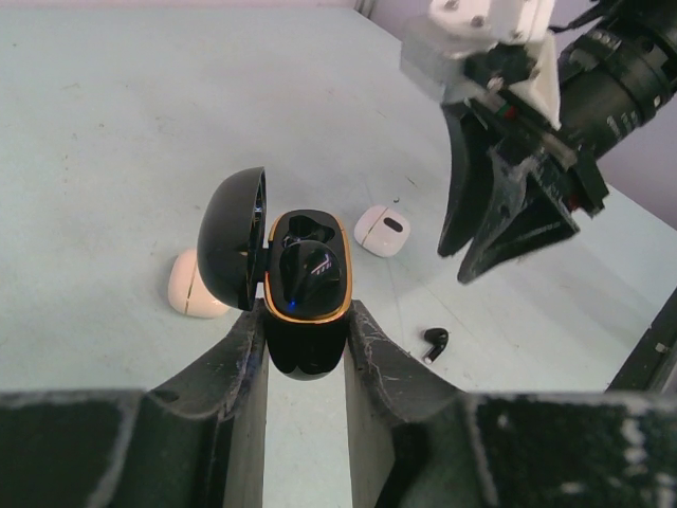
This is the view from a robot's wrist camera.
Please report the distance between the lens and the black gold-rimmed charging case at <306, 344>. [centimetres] 11.3
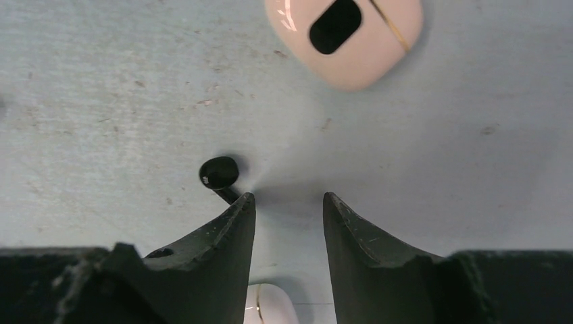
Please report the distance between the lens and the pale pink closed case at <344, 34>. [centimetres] 9.7
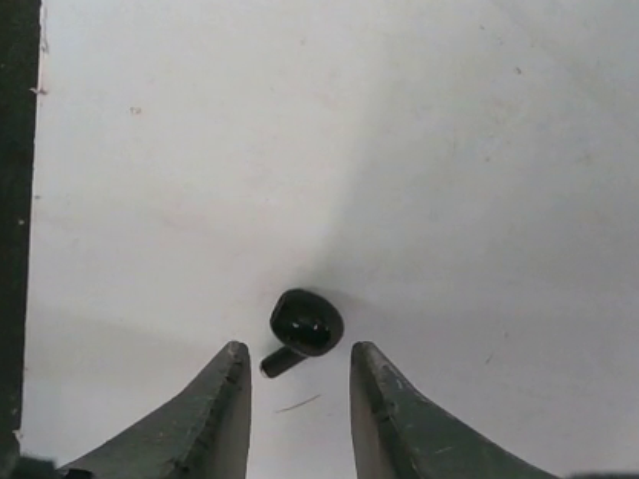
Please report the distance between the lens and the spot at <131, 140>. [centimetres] 14.7
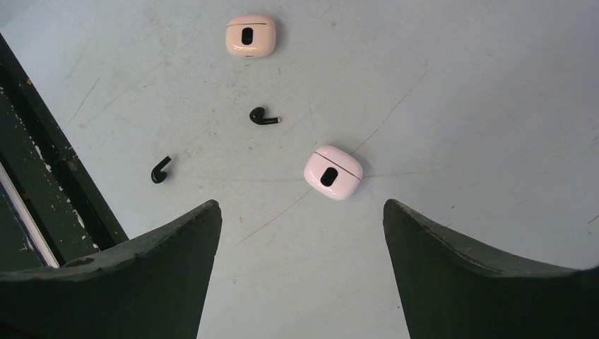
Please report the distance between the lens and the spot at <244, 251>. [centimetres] 31.3
